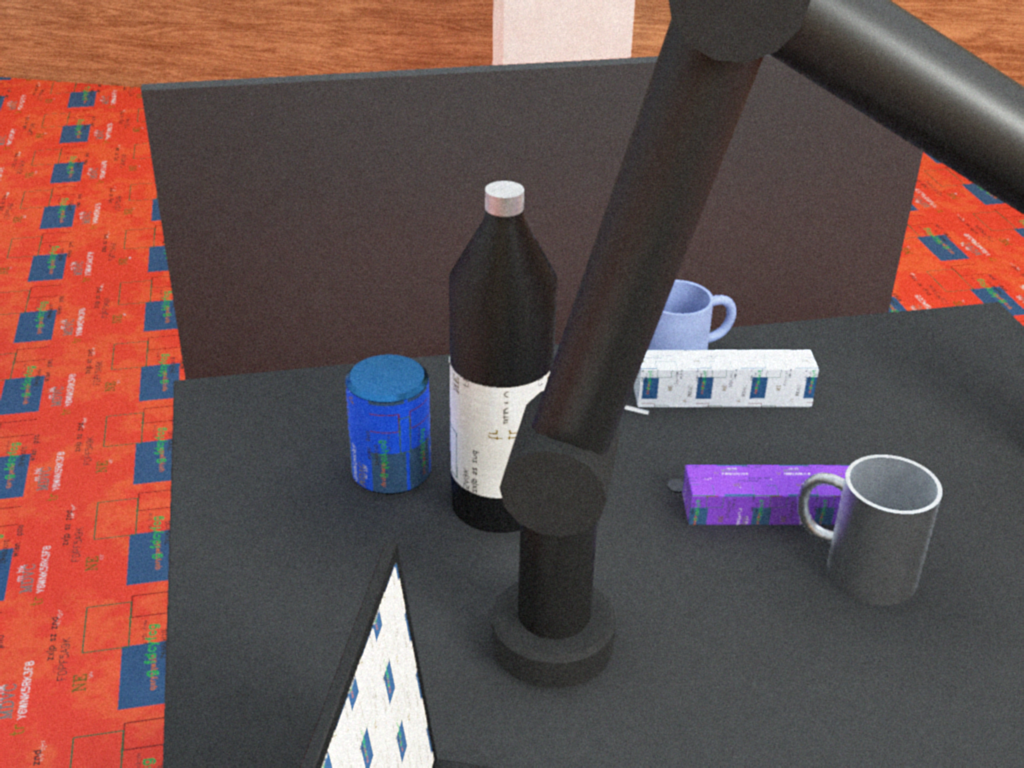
Measure how far the can seen at column 389, row 423 and the box seen at column 726, row 378 are from each other.
A: 0.18 meters
B: 0.09 meters
C: 0.36 meters
Answer: C
Estimate the camera's range to the box seen at column 726, row 378.
A: 2.11 meters
B: 6.00 meters
C: 1.25 meters
D: 3.56 meters
Answer: C
Tell me the distance from the viewpoint to the mug seen at column 874, row 534.
A: 1.00 meters
B: 1.96 meters
Answer: A
Compute the depth of the can seen at column 389, row 423 in camera coordinates.
A: 2.17 meters
B: 4.31 meters
C: 8.54 meters
D: 1.10 meters
Answer: D
Depth to the spot at pixel column 488, row 511, please.
A: 1.09 meters
B: 0.59 meters
Answer: A
